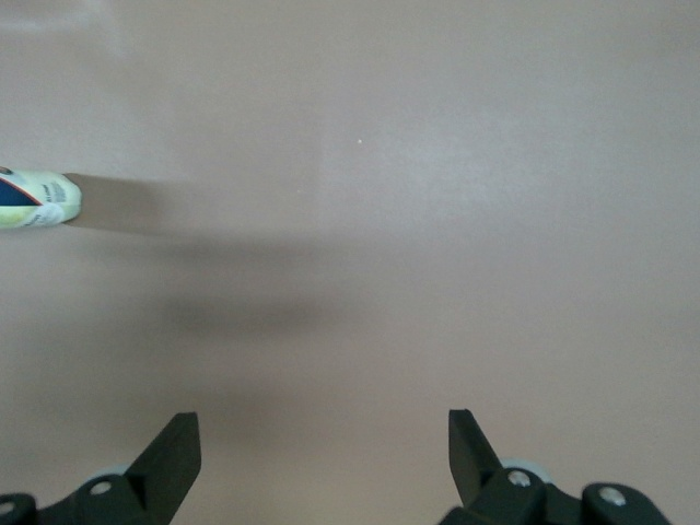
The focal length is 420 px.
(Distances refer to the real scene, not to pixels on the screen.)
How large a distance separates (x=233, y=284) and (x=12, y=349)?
35.8 centimetres

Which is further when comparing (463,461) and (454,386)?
(454,386)

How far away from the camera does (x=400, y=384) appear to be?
24.48 inches

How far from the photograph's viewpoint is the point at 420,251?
0.59 m

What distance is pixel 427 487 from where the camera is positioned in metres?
0.64

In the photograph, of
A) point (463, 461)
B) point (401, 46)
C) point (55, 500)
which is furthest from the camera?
point (55, 500)

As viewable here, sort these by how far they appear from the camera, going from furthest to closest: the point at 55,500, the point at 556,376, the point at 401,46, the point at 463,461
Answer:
the point at 55,500 > the point at 556,376 > the point at 401,46 > the point at 463,461

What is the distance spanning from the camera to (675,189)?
0.57 metres

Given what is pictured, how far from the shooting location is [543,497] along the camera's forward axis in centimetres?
9.9

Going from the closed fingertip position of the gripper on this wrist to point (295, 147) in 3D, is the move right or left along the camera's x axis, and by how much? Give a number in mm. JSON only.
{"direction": "left", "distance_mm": 67}

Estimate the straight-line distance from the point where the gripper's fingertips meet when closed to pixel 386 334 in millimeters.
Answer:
453

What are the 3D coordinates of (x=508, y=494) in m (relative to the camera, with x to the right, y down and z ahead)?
(0.037, 0.054, 0.099)

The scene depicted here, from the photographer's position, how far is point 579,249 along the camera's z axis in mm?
585

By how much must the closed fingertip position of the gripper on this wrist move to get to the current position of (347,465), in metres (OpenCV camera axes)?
(0.002, 0.248, 0.480)

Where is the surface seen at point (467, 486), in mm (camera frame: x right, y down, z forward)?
(36, 69, 131)

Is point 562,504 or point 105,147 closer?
point 562,504

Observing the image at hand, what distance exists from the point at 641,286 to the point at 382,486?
47.9cm

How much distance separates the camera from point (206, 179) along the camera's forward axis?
23.19 inches

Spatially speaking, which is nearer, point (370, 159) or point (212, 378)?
point (370, 159)

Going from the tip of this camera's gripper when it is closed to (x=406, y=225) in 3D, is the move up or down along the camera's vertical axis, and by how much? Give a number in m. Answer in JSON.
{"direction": "up", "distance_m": 0.113}

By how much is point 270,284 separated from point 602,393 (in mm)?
507

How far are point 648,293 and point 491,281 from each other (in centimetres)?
22.1

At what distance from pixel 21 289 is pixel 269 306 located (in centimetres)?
37.2

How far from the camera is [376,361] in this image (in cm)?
61.8

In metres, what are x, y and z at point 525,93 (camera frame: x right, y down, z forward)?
(0.229, -0.227, 0.558)

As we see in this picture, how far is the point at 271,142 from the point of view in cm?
57.9

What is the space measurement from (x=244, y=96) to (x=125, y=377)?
0.45 metres
